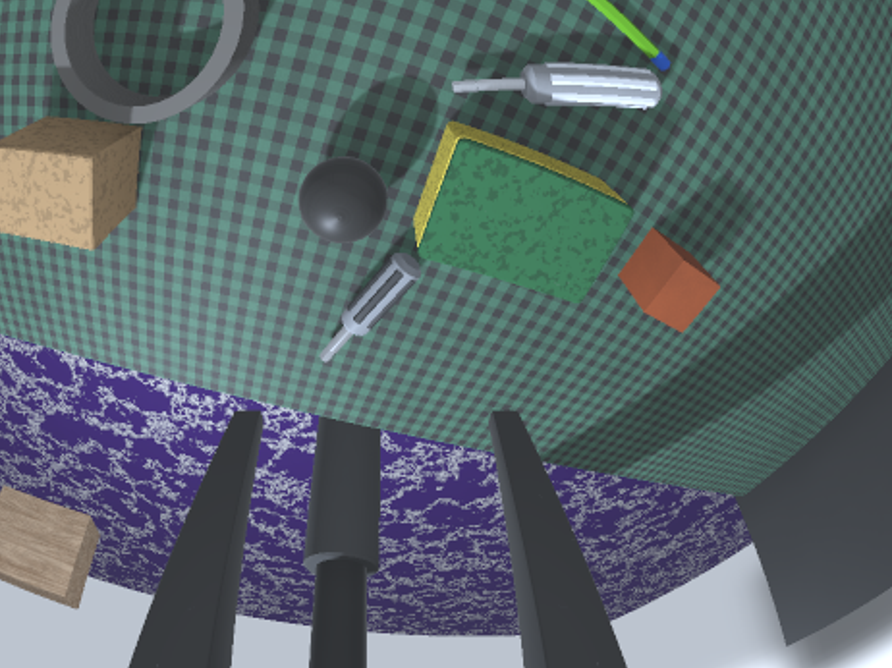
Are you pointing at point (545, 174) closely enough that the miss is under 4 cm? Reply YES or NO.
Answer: NO
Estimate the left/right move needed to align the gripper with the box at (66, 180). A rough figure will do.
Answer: left by 13 cm
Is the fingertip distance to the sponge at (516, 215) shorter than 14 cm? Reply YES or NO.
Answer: YES
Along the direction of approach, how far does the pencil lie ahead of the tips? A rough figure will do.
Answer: 13 cm
